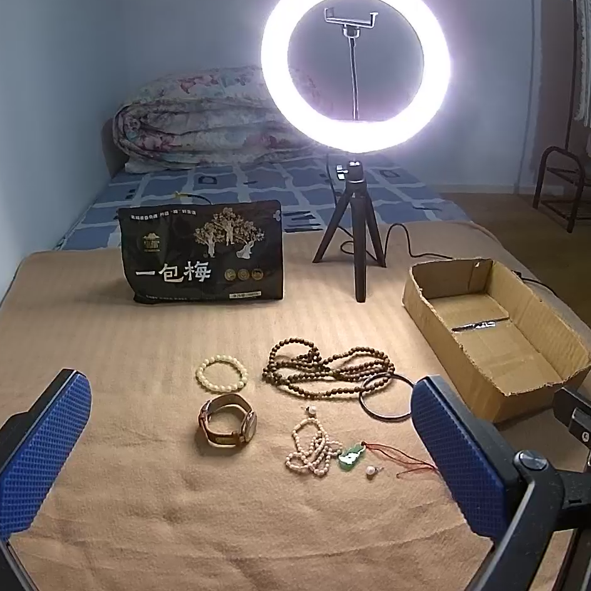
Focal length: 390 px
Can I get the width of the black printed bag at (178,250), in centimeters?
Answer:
roughly 13.9 cm
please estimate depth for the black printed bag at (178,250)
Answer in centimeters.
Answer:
roughly 54.9 cm
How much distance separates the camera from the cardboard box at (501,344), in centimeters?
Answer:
roughly 43.1 cm
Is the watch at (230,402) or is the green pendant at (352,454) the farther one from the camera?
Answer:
the watch
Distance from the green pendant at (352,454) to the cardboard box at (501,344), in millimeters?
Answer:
roughly 272 mm
